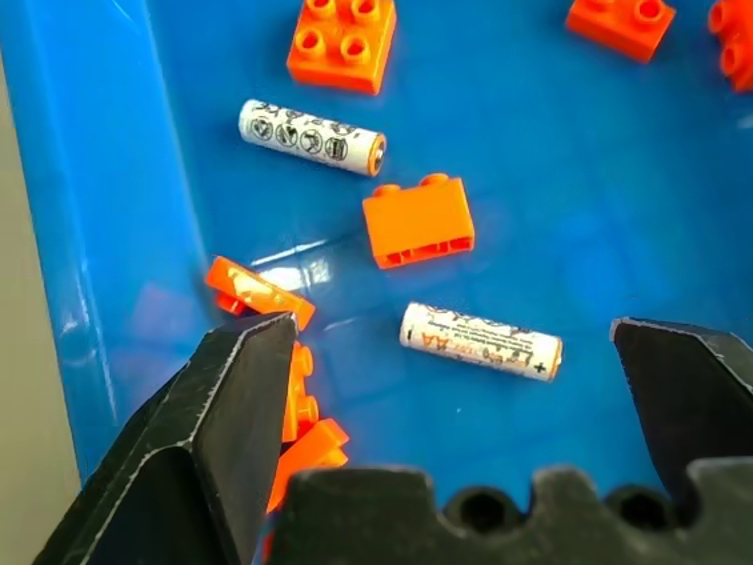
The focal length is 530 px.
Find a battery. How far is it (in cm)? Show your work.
Position in the image: (448, 333)
Edge pixels: (403, 322), (559, 361)
Span in the image = sqrt((559 - 403)^2 + (361 - 322)^2) = 161 px
Real span ≈ 4.7 cm
Distance from the camera = focal length * real span / span in the image = 530 * 4.7 / 161 = 15.5 cm
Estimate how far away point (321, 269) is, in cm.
16.8
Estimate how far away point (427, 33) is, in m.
0.182
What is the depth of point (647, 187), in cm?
16.9
